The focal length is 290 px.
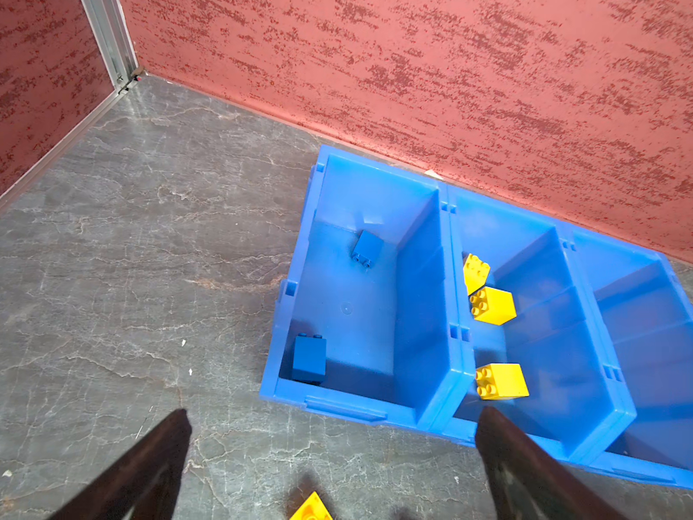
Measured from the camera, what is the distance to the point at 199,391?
0.905ft

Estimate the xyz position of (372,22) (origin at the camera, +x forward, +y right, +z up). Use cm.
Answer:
(39.3, 3.3, 29.9)

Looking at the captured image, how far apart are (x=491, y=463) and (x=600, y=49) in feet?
1.654

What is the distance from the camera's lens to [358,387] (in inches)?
12.45

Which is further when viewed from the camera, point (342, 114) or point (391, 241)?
point (342, 114)

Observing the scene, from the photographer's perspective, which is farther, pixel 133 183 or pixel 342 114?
pixel 342 114

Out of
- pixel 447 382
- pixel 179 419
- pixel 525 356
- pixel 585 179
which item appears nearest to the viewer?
pixel 179 419

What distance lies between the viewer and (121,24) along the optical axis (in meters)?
0.433

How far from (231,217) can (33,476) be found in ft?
0.923

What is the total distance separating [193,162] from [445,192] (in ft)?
1.121

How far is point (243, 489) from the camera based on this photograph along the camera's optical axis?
0.823 ft

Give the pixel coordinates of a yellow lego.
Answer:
(311, 508)

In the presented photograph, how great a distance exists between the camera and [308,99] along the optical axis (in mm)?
492

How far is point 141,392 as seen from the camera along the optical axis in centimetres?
26.3

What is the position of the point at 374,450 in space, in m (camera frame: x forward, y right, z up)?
(0.294, 0.027, -0.178)

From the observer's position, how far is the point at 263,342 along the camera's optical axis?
315 mm

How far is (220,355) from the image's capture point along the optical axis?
11.66 inches

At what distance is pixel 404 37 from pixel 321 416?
0.456 metres
